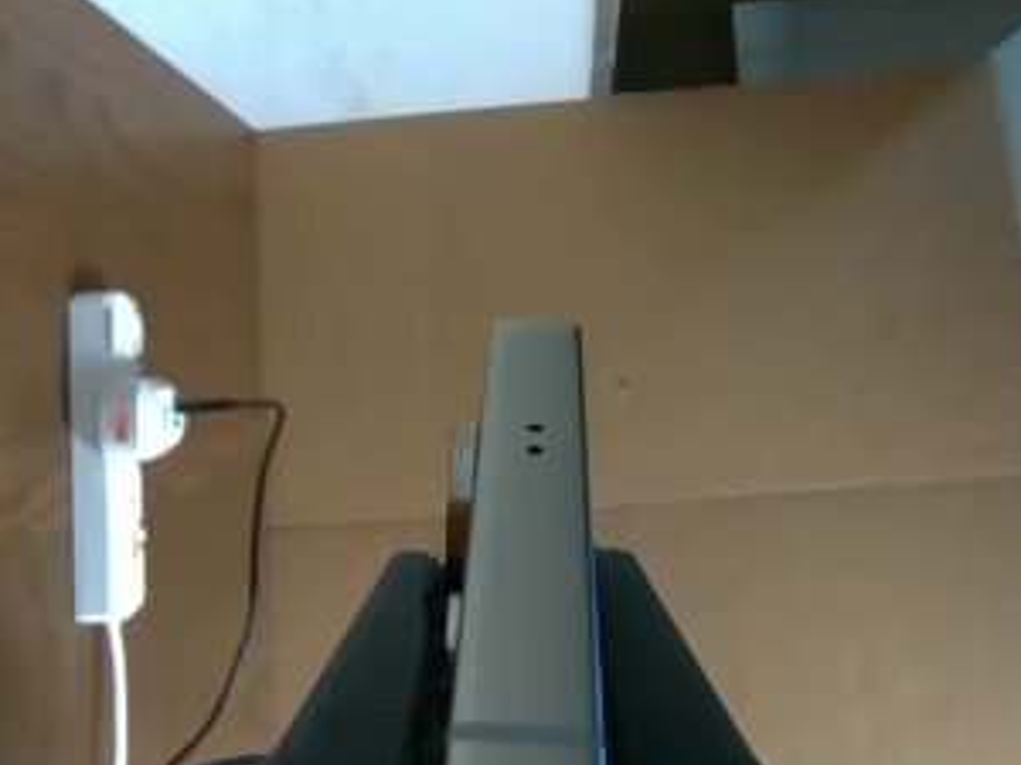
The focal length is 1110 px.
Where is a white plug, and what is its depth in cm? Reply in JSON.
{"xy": [127, 423], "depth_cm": 67.7}
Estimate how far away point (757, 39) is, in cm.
103.5
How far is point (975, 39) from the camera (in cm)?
109.9
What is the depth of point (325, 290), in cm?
114.5
